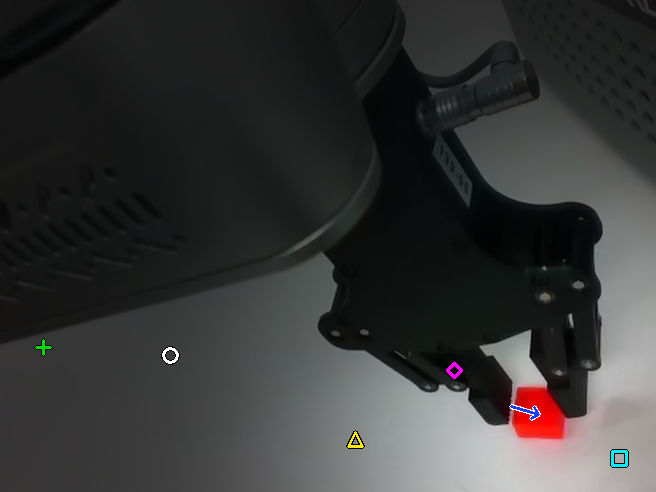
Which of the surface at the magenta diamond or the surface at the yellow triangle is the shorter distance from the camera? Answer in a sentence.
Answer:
Looking at the surface at the magenta diamond and the surface at the yellow triangle, the camera sits closer to the surface at the magenta diamond.
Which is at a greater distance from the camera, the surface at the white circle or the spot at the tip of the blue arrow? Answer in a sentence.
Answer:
Measured from the camera, the farther of the surface at the white circle and the spot at the tip of the blue arrow is the surface at the white circle.
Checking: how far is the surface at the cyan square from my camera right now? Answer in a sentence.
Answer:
The distance from the camera to the surface at the cyan square is 26.4cm.
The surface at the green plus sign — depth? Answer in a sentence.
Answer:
In camera coordinates, the surface at the green plus sign has a depth of 44.1cm.
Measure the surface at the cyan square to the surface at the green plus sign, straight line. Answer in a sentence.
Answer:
The distance from the surface at the cyan square to the surface at the green plus sign is 30.7cm.
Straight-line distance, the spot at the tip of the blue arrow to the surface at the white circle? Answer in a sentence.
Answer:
The spot at the tip of the blue arrow and the surface at the white circle sit about 18.8cm from each other.
